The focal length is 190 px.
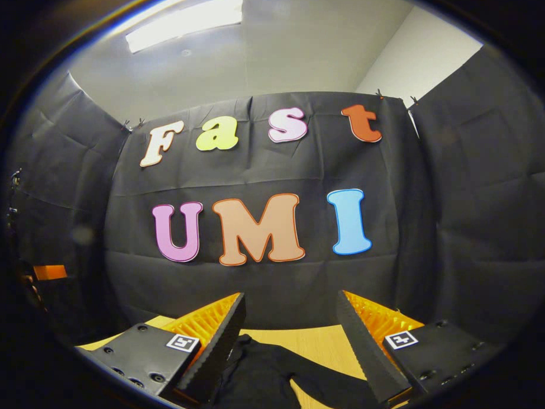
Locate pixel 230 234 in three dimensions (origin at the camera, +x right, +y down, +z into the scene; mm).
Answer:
(-175, 135, 789)

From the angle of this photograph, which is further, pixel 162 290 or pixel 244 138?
pixel 244 138

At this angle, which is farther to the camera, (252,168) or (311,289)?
(252,168)

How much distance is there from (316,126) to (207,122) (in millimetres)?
584

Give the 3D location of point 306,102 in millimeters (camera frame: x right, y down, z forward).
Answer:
(185, -678, 983)

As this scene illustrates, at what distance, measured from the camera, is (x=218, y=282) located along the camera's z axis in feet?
2.44

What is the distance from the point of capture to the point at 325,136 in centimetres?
88.5

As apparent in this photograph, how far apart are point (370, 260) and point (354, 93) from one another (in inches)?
44.49

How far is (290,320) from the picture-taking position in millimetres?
672

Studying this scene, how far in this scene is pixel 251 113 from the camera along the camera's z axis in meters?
0.99

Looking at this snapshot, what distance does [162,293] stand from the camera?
28.52 inches

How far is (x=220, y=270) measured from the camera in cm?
75.5

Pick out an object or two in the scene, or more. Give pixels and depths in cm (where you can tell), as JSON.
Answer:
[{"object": "sleeve", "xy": [335, 390]}, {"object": "table", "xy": [314, 341], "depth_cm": 52.0}]

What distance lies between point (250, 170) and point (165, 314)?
90.2 cm

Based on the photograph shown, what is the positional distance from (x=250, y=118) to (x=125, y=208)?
873 mm

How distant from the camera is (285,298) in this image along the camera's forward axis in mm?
702

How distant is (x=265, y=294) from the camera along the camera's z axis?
0.71 m
